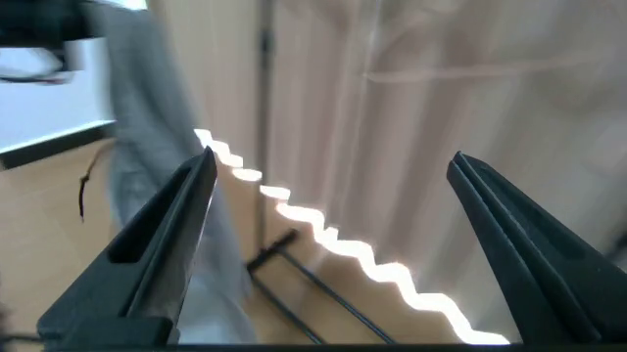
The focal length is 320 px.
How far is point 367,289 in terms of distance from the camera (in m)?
1.143

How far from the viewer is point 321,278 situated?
116.6 cm

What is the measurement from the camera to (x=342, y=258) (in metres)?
1.242

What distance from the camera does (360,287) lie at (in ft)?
3.768

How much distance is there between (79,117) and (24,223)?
2.576ft

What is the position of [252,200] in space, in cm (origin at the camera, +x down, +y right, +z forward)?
(11.0, -27.2, 146.1)

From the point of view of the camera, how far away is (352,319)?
1054 millimetres

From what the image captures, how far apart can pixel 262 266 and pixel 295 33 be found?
819 millimetres

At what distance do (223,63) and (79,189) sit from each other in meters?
0.912

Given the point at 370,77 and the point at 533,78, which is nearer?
the point at 533,78

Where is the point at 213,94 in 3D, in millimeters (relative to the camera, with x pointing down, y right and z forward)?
(-351, -420, 1354)

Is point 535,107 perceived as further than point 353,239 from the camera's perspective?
No

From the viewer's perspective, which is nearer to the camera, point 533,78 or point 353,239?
point 533,78

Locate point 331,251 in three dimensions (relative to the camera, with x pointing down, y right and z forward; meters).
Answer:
(0.296, 0.077, 1.264)

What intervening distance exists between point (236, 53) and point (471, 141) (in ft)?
2.709

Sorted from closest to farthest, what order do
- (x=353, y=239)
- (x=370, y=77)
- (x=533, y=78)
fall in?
(x=533, y=78) → (x=370, y=77) → (x=353, y=239)

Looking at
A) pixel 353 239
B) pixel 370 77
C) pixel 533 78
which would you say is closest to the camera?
pixel 533 78

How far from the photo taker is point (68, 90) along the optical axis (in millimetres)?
1714

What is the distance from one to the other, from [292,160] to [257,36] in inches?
18.54

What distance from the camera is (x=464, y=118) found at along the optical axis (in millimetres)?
799

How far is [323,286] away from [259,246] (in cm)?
30.6

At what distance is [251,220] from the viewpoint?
1.374 m

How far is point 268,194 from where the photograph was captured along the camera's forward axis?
146.9cm
